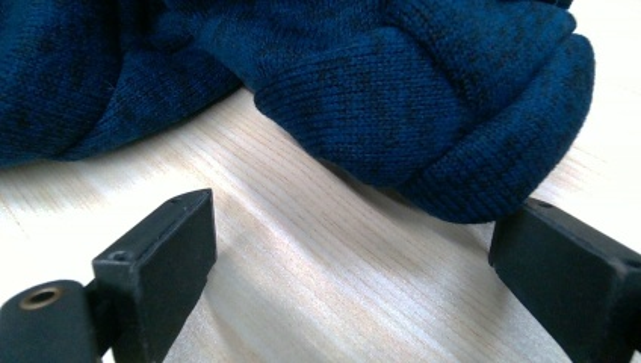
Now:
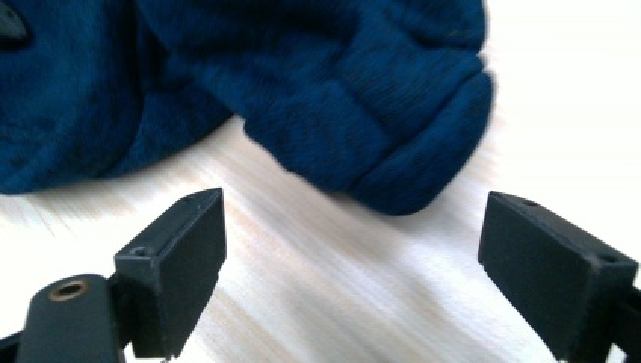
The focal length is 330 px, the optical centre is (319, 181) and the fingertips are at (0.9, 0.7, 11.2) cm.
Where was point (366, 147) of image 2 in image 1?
[436, 123]
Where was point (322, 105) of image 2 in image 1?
[372, 61]
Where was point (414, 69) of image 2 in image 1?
[497, 20]
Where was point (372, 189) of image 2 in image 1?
[438, 186]
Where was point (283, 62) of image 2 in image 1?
[312, 8]
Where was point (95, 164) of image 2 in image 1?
[51, 138]
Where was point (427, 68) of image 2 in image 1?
[512, 20]
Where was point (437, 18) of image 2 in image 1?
out of view
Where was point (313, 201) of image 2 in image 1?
[341, 199]
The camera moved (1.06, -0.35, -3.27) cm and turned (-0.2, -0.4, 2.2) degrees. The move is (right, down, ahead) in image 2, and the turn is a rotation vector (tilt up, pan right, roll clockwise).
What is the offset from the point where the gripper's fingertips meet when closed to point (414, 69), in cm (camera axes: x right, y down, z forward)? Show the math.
In image 1: (497, 20)
Lens distortion: small
With the camera's turn undone = (497, 20) rotated by (0.2, 0.4, -2.2) degrees = (494, 11)
Shift in x = 494 − 414 = 80 px
Pixels from centre = 494 − 319 = 175 px
Depth = (focal length × move right − pixels from centre × move ahead) / shift = (330 × 1.06 − 175 × (-3.27)) / 80 = (349.8 − (-572.25)) / 80 = 922.05 / 80 = 11.5 cm
Right of the camera = (x − centre x) × depth / focal length = (414 − 319) × 11.5 / 330 = 3.3 cm
Down from the camera = (y − centre y) × depth / focal length = (69 − 181) × 11.5 / 330 = -3.9 cm
From the fingertips = (right, down, depth) − fingertips = (3.3, -3.9, 11.5) − (0.9, 0.7, 11.2) = (2.4, -4.6, 0.3) cm
Would the fingertips close on that exact spot? no
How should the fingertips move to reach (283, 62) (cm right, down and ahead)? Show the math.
In image 1: (312, 8)
Lens distortion: small
With the camera's turn undone = (312, 8) rotated by (0.2, 0.4, -2.2) degrees = (308, 7)
Shift in y = 7 − 62 = -55 px
Pixels from centre = 7 − 181 = -174 px
Depth = (focal length × move down − pixels from centre × move ahead) / shift = (330 × (-0.35) − (-174) × (-3.27)) / (-55) = (-115.5 − 568.98) / (-55) = -684.48 / (-55) = 12.4 cm
Right of the camera = (x − centre x) × depth / focal length = (283 − 319) × 12.4 / 330 = -1.4 cm
Down from the camera = (y − centre y) × depth / focal length = (62 − 181) × 12.4 / 330 = -4.5 cm
From the fingertips = (right, down, depth) − fingertips = (-1.4, -4.5, 12.4) − (0.9, 0.7, 11.2) = (-2.3, -5.2, 1.2) cm
Would the fingertips close on that exact spot? no
